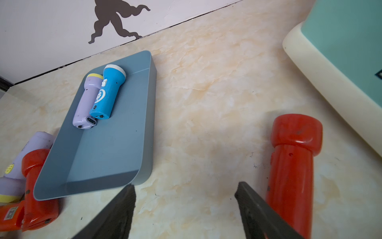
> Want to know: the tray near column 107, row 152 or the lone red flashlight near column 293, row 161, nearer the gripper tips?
the lone red flashlight
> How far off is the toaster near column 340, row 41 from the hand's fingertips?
about 211 mm
